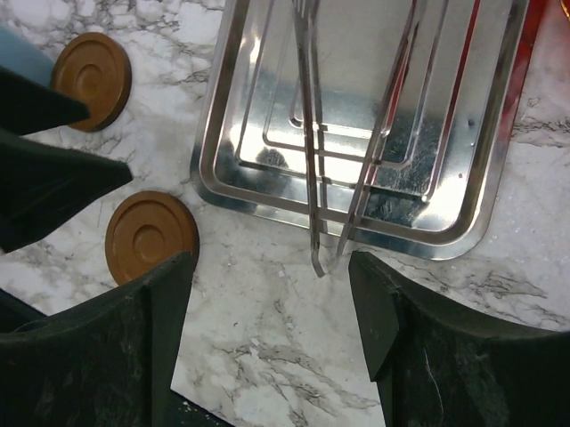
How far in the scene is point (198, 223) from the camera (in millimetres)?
343

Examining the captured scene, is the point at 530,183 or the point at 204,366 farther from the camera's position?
the point at 204,366

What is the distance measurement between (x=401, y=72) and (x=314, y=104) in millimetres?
75

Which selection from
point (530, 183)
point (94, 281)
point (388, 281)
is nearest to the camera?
point (388, 281)

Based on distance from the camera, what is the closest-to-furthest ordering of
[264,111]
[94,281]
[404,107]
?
[404,107] → [264,111] → [94,281]

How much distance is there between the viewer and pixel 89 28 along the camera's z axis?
0.40m

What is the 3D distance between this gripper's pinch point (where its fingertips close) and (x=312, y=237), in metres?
0.15

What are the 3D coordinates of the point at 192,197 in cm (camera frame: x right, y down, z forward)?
(-9.3, -1.7, 34.6)

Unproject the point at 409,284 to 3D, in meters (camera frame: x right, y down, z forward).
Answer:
(0.036, 0.020, 0.103)

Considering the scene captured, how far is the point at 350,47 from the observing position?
0.30m

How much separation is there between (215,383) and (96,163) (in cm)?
22.9

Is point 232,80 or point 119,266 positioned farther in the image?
point 119,266

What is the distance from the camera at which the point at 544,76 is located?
0.25m

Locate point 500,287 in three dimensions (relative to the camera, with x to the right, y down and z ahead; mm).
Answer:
(158, 53, 255)

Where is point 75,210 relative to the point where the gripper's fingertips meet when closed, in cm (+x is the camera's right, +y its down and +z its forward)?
(-12.8, -2.1, 7.2)

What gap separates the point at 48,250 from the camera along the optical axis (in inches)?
16.13

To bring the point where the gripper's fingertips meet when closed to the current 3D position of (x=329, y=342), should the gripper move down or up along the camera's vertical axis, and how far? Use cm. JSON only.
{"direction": "down", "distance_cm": 8.9}

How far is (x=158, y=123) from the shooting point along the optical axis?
14.28 inches

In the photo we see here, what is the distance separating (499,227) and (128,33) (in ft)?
1.34

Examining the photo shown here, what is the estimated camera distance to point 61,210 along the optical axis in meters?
0.21

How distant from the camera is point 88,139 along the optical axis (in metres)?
0.40

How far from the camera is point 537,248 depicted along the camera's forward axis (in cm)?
24.8

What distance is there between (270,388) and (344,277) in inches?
4.81

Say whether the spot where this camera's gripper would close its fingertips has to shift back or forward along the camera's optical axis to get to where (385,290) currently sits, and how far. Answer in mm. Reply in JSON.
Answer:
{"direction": "back", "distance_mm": 50}

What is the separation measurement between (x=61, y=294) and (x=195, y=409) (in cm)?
20.7

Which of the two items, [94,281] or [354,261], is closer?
[354,261]

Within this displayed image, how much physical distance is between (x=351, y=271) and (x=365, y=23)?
0.784 feet
